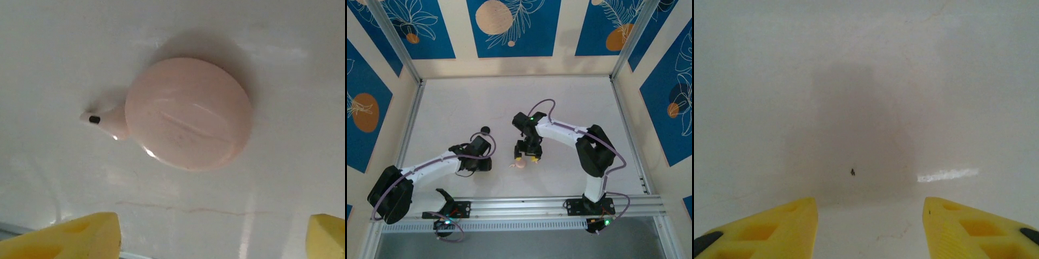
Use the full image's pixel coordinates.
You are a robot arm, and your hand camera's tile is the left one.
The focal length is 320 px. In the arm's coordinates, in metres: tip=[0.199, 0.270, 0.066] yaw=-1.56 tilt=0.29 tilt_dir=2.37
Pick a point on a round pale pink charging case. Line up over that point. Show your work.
Round pale pink charging case: pixel (188, 112)
Where the gripper would land: (231, 151)
Offset right in the image: about -0.016 m
Offset up in the image: about 0.016 m
Image right, in the arm's axes = (cos(yaw), sin(yaw)) = (cos(-1.56), sin(-1.56)) = (0.011, -1.000)
Image up, in the arm's axes = (-sin(yaw), cos(yaw)) = (1.000, 0.011)
Move = offset right * image right + offset up * image up = -0.016 * (0.011, -1.000) + 0.016 * (1.000, 0.011) = (0.016, 0.016) m
Goal = tip + move = (0.199, 0.270) + (0.016, 0.016) = (0.215, 0.286) m
Length of the move = sqrt(0.016^2 + 0.016^2) = 0.023 m
Lined up already (within 0.02 m)? 0.023 >= 0.02, so no
